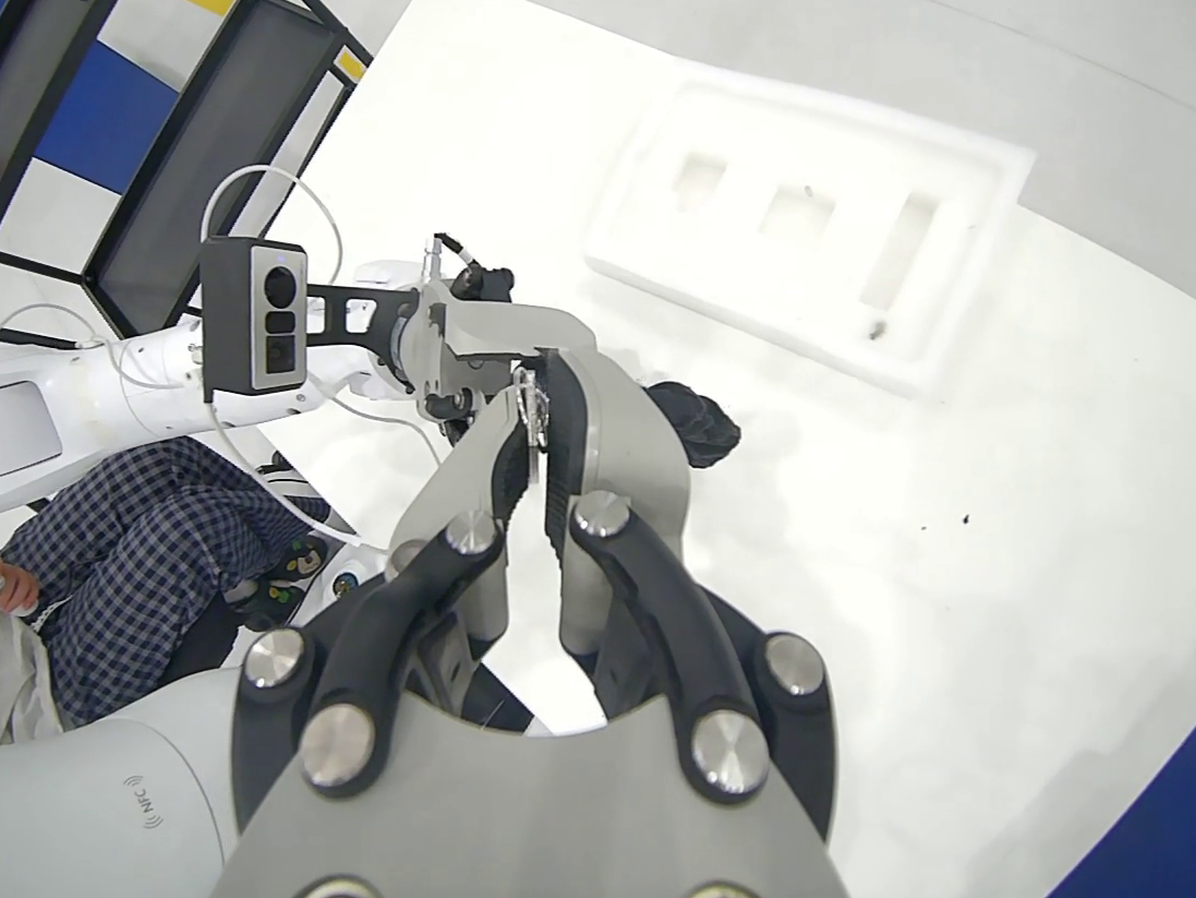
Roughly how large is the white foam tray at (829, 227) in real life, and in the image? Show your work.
True span ≈ 31.2 cm
Edge pixels: (632, 137), (980, 278)
Apparent span = √((980 − 632)² + (278 − 137)²) = 375 px
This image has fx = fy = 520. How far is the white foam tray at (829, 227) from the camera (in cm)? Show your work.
Distance from the camera = focal length × true span / apparent span = 520 × 31.2 / 375 = 43.3 cm
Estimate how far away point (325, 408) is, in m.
0.601
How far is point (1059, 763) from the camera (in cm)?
33.8
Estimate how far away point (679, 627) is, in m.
0.069
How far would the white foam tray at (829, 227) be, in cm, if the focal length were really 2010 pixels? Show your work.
Distance from the camera = focal length × true span / apparent span = 2010 × 31.2 / 375 = 167.2 cm
